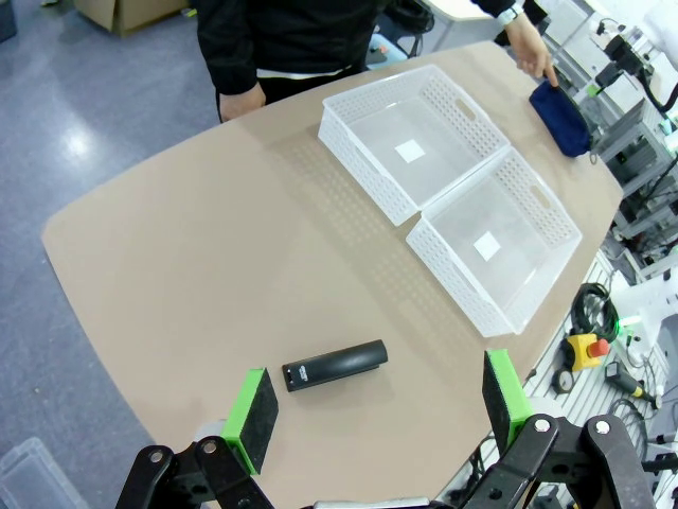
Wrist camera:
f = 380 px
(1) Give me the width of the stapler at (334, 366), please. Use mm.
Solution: 31 millimetres
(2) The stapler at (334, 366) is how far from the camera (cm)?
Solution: 41.6 centimetres
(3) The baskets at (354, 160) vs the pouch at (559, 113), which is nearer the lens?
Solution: the baskets
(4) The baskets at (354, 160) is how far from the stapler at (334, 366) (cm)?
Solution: 29.5 centimetres
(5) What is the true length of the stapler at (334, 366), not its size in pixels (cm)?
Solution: 12.0 centimetres
